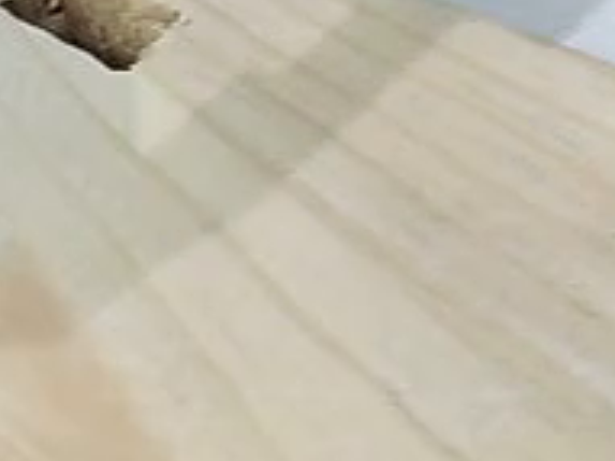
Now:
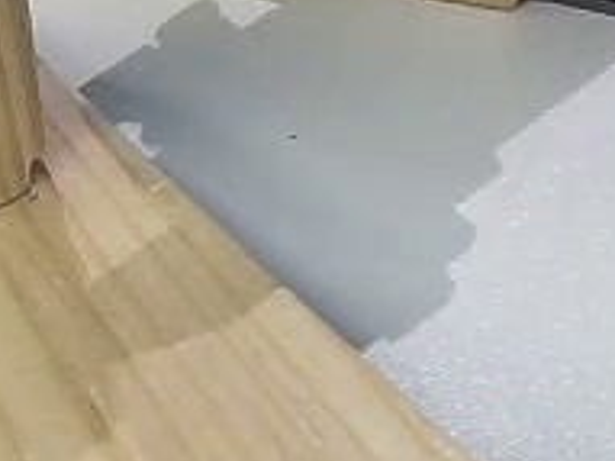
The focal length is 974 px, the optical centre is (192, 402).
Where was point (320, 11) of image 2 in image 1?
out of view
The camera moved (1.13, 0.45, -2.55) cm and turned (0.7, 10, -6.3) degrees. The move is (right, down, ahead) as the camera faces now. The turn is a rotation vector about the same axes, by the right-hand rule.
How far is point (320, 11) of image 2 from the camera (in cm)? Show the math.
Match in image 1: out of view, so can't triangulate
Depth ≈ 20.7 cm
